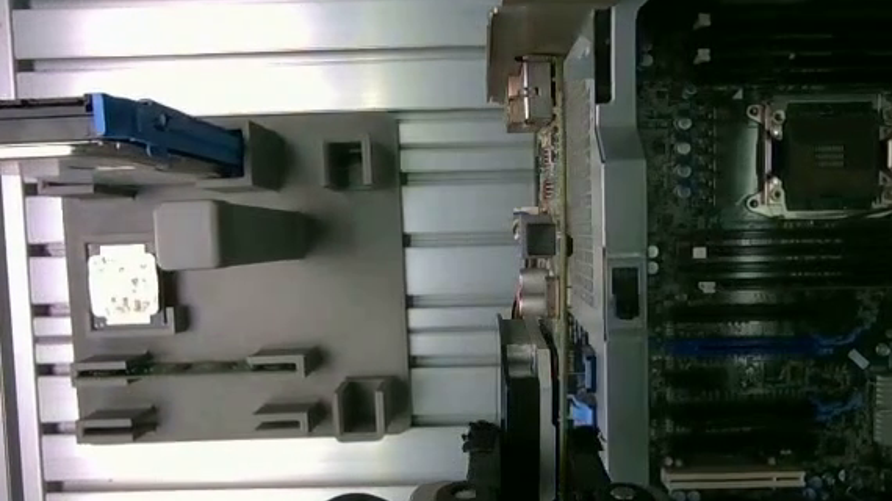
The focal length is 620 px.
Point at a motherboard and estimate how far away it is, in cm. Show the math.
Position in the image: (822, 140)
Edges: (819, 3), (819, 500)
Apparent span = 500 - 3 = 497 px
Actual span ~ 30.7 cm
Distance from the camera = focal length * actual span / apparent span = 620 * 30.7 / 497 = 38.3 cm
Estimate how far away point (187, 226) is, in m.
0.254
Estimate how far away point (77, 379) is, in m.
0.373
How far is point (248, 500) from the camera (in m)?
0.413
